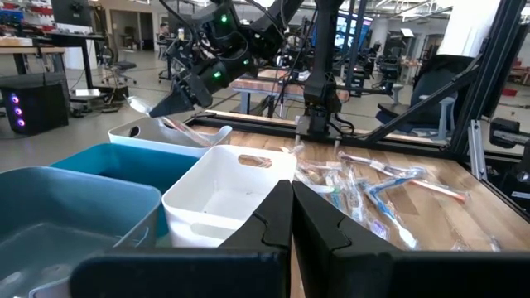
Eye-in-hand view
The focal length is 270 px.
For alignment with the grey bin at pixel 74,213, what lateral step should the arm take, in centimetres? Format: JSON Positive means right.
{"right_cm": -25.8}
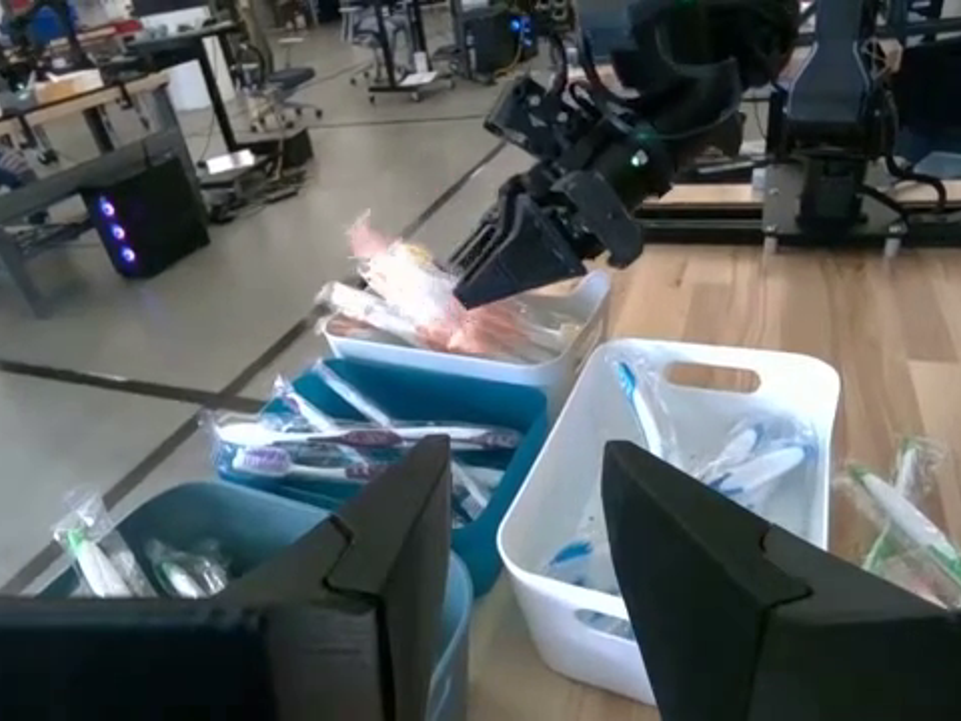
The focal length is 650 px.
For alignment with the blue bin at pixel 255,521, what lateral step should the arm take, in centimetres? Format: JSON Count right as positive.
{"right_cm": -13.4}
